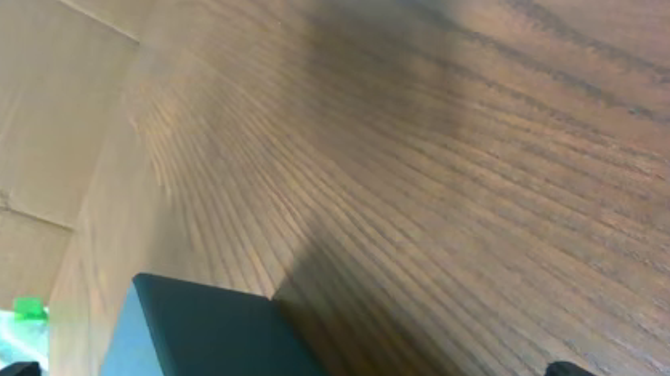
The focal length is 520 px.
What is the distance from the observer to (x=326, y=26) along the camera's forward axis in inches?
13.53

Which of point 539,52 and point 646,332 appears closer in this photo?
point 646,332

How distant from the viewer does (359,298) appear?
24.2 cm

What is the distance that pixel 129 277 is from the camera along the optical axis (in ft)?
1.86

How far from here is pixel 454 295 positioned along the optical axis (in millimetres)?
200

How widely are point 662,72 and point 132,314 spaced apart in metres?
0.23

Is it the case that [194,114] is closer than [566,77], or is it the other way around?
[566,77]

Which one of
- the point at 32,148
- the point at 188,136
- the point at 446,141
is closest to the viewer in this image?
the point at 446,141

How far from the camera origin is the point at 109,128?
0.93 m

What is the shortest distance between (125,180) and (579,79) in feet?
2.13

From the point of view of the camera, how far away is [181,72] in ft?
2.01

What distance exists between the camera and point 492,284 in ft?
0.61

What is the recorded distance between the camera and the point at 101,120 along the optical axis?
0.93 meters

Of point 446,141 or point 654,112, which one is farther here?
point 446,141

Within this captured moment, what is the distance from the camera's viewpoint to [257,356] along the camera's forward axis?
23.5 centimetres

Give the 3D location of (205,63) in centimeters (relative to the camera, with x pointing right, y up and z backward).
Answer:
(-13.7, 13.1, -54.4)

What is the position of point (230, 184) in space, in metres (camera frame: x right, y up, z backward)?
(-0.083, 0.002, -0.404)

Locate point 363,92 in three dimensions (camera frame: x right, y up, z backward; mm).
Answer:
(14, 52, -289)

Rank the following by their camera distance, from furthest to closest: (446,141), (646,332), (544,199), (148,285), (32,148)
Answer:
(32,148)
(148,285)
(446,141)
(544,199)
(646,332)

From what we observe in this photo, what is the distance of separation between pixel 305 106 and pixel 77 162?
759mm

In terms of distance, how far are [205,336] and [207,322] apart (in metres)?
0.01

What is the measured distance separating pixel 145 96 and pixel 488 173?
25.79 inches

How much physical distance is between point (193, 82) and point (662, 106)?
0.48 meters
